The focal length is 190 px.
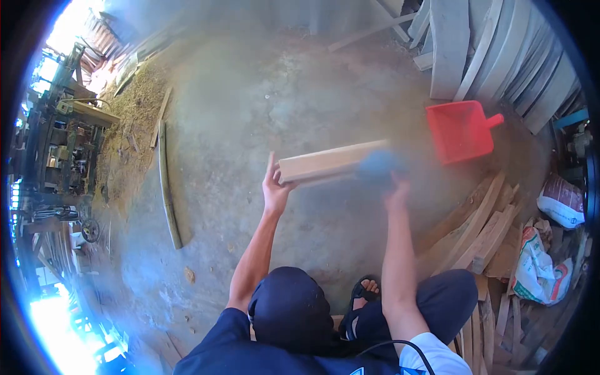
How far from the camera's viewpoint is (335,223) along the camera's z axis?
0.675 m

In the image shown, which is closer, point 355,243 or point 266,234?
point 266,234

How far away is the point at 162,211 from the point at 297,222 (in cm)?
68.8

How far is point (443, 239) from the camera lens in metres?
0.539

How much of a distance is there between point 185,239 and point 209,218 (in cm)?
18.1

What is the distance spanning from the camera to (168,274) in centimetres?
73.2

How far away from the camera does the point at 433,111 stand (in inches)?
25.09

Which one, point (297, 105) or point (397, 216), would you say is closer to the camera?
point (397, 216)

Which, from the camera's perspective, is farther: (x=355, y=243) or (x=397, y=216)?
(x=355, y=243)

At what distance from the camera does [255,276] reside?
0.410 meters

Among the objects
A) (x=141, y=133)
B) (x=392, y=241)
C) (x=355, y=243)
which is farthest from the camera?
(x=141, y=133)

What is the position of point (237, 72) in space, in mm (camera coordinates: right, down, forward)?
(-316, -554, 746)

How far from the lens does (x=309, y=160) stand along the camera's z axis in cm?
47.4

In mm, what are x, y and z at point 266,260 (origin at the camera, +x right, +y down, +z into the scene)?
(-94, 173, 452)

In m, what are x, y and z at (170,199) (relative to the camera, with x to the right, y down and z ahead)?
(-0.618, 0.040, 0.730)

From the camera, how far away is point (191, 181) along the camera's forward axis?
0.746 metres

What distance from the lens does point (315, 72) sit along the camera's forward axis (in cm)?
71.1

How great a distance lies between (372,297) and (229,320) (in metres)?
0.507

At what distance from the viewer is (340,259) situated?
67.2cm

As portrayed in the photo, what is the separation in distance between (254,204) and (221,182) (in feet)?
0.563

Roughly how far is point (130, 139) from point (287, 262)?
3.582 ft

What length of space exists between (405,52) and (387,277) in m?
0.958

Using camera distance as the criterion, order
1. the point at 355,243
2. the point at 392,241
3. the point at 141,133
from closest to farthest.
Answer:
the point at 392,241 → the point at 355,243 → the point at 141,133
